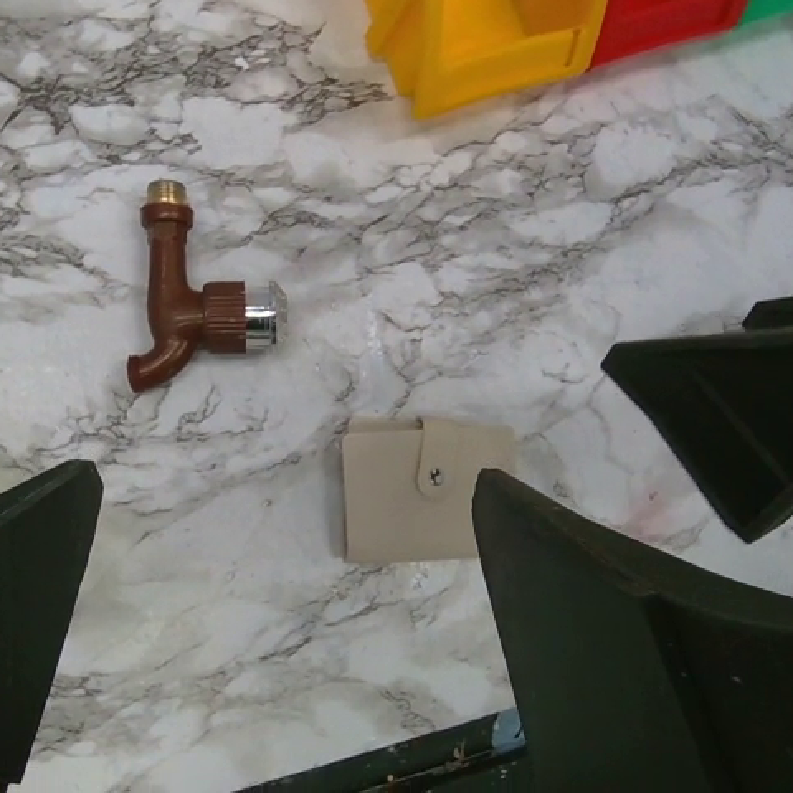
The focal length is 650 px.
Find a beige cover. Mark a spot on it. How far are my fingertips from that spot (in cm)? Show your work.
Where the fingertips would meet: at (279, 486), depth ≈ 14.9 cm
Beige cover: at (410, 471), depth ≈ 35.7 cm
Forward = object depth − fingertip depth = 35.7 − 14.9 = 20.8 cm
Right of the fingertips ≈ 6.3 cm
Down from the fingertips ≈ 1.8 cm
Distance = √(forward² + right² + down²) = √(20.8² + 6.3² + 1.8²) = 21.8 cm
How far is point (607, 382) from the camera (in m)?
0.415
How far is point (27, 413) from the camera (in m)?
0.329
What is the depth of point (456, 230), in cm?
39.5
